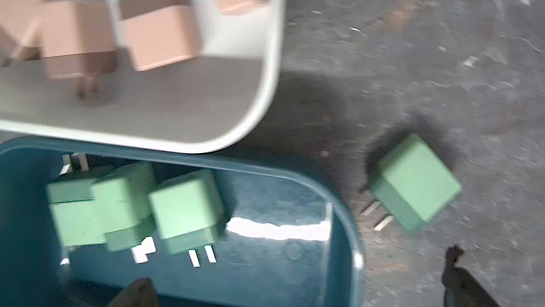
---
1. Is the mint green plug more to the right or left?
right
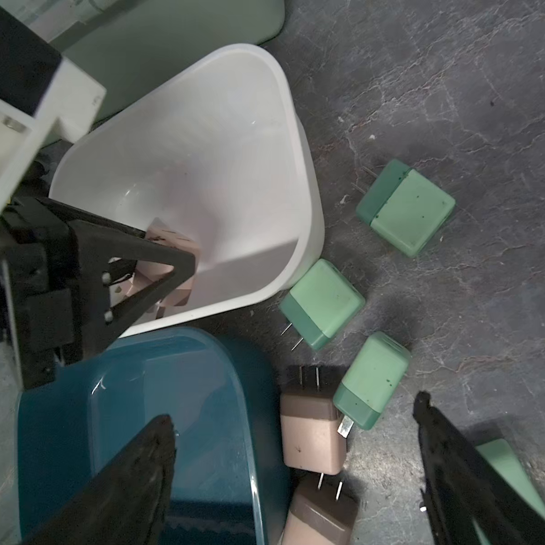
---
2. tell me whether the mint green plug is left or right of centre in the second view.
right
